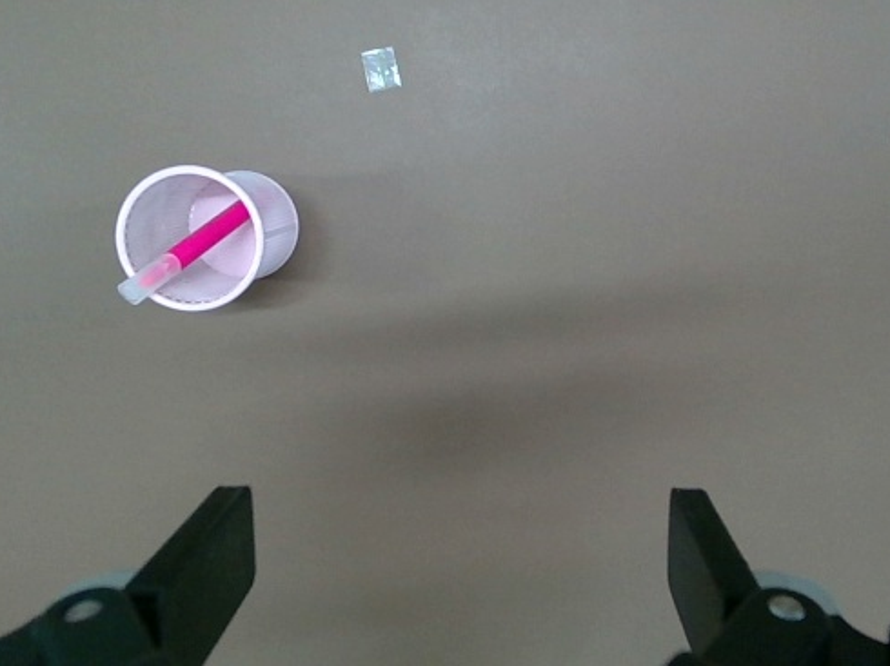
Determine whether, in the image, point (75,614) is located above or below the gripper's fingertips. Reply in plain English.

Point (75,614) appears below the gripper's fingertips in the image.

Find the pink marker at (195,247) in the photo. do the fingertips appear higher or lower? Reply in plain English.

The fingertips are lower in the photo.

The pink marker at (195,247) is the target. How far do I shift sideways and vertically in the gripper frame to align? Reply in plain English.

The gripper should go 0.192 m left and 0.031 m up.

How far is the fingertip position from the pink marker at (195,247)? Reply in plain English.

Looks like 0.350 m.

